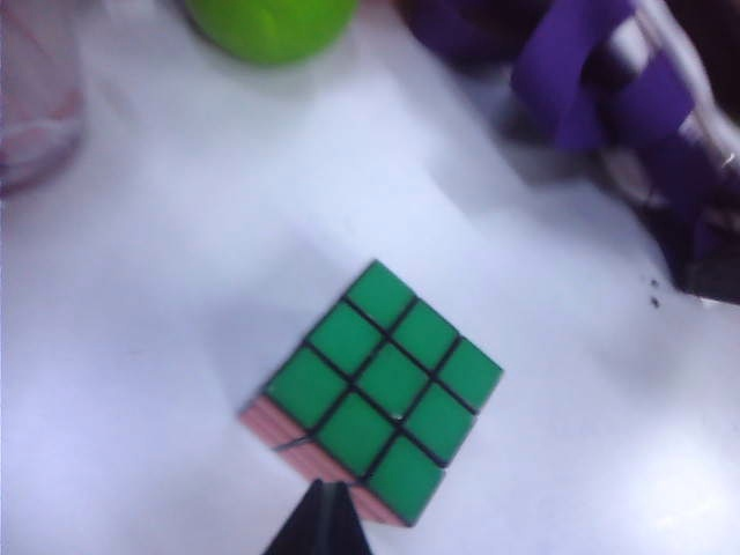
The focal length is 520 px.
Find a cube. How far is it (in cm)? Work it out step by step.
Location: (371, 407)
Opposite edges: (305, 338), (450, 460)
Apparent span = √((450 − 305)² + (460 − 338)²) = 189 px
Actual span ≈ 5.4 cm
Distance = focal length × actual span ÷ apparent span = 520 × 5.4 ÷ 189 = 14.9 cm
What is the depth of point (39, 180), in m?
0.198
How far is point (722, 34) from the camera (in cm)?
30.8
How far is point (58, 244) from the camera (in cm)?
19.1
